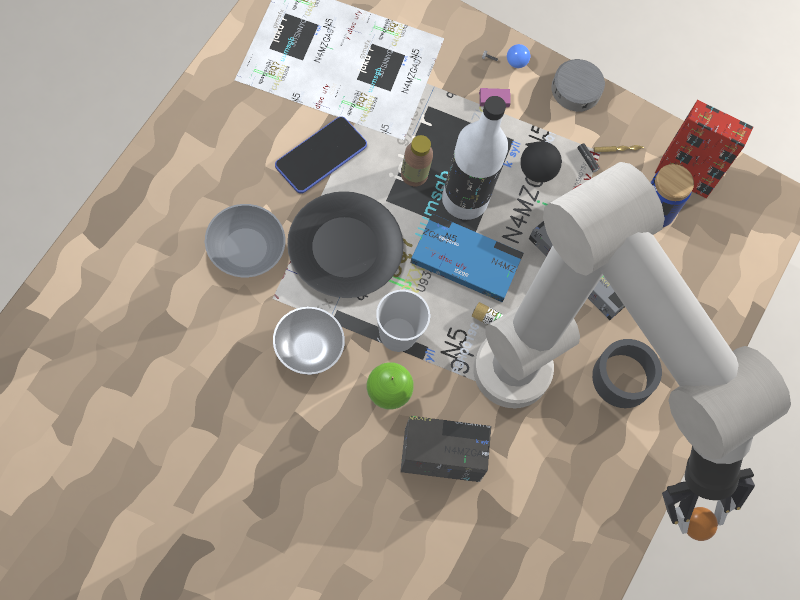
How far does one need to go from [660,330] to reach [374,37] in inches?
37.10

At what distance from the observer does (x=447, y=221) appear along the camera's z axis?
201.4 cm

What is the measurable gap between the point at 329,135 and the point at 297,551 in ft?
2.207

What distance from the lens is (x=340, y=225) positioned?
2012 mm

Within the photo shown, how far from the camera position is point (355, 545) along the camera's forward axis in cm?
183.8

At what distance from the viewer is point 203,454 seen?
1.865 metres

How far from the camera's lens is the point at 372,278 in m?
1.977

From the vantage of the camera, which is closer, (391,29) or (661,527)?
(391,29)

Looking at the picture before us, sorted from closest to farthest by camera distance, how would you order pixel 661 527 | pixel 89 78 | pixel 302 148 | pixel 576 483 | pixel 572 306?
pixel 572 306 < pixel 576 483 < pixel 302 148 < pixel 661 527 < pixel 89 78

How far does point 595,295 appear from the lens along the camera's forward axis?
198.2cm

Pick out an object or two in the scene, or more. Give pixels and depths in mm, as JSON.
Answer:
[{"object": "plate", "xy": [345, 244], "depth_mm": 2001}, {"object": "ball", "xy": [541, 161], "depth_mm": 2020}]

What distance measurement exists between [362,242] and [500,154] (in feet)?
0.915

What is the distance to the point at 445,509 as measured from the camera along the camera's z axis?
1.869 m

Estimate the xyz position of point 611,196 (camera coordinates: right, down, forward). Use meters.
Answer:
(0.230, -0.113, 1.382)

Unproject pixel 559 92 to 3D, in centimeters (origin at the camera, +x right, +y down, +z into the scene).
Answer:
(26.5, -34.4, 210.7)

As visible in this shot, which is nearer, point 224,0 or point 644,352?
point 644,352

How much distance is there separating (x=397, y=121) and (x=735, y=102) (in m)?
1.229

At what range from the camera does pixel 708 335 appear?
140.4cm
